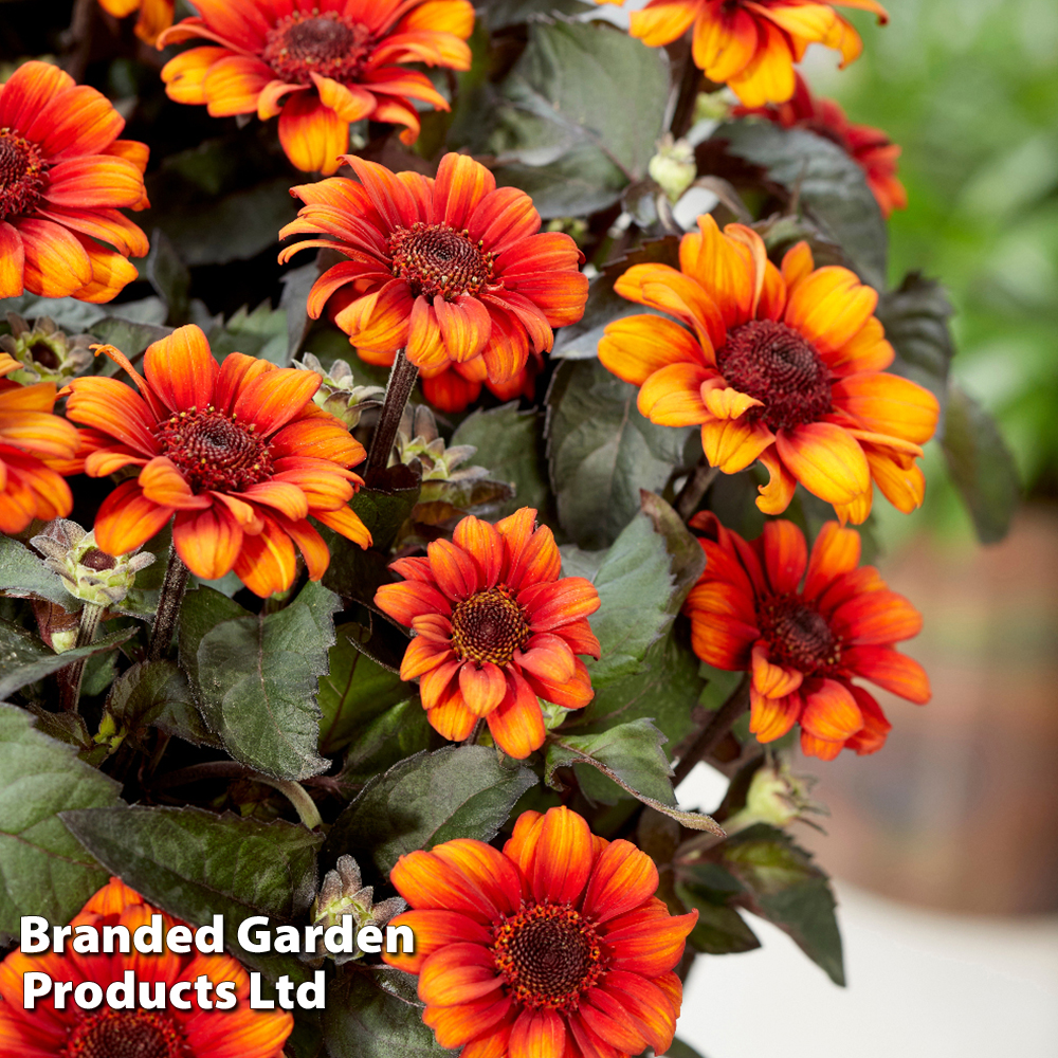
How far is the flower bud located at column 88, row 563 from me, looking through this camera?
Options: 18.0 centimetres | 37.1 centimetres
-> 37.1 centimetres
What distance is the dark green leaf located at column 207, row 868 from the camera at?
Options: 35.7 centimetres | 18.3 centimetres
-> 35.7 centimetres
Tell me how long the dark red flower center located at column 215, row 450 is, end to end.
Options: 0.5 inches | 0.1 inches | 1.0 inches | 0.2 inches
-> 1.0 inches
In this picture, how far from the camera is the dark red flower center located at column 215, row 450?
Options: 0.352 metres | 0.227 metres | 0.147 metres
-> 0.352 metres
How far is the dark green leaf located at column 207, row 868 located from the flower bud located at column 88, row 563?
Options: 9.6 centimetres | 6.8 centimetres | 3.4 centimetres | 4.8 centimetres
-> 6.8 centimetres
